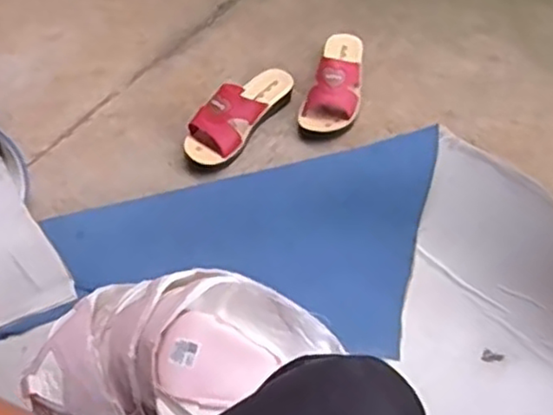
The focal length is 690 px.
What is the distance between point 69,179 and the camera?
103.9 cm

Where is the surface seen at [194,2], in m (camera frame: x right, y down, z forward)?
(-0.154, -0.384, 1.283)

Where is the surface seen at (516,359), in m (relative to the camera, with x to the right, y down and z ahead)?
(0.298, 0.190, 0.872)

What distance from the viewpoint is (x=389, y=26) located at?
1261mm

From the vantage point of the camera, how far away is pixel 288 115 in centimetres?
111.1

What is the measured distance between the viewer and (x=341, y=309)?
92.7 cm

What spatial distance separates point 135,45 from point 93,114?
0.533ft

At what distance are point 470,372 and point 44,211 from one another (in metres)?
0.632

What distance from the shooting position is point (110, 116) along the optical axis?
1.119 metres

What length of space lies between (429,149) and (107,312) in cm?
53.8

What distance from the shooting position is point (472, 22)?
1263 mm

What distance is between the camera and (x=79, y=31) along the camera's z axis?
1243 millimetres

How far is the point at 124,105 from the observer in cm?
113.1

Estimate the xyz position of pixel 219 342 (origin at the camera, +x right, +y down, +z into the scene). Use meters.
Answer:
(-0.055, 0.130, 0.660)

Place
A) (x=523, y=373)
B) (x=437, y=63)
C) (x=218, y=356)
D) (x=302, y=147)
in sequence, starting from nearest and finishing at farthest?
(x=218, y=356) < (x=523, y=373) < (x=302, y=147) < (x=437, y=63)

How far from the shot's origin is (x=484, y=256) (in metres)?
0.930

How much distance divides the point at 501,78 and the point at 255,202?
1.654 ft

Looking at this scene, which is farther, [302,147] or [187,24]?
[187,24]

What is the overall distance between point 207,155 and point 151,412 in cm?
52.6

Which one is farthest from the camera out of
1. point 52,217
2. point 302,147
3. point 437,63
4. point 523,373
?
point 437,63

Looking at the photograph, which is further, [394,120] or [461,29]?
[461,29]

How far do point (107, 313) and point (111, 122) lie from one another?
0.557 meters

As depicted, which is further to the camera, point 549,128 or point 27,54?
point 27,54
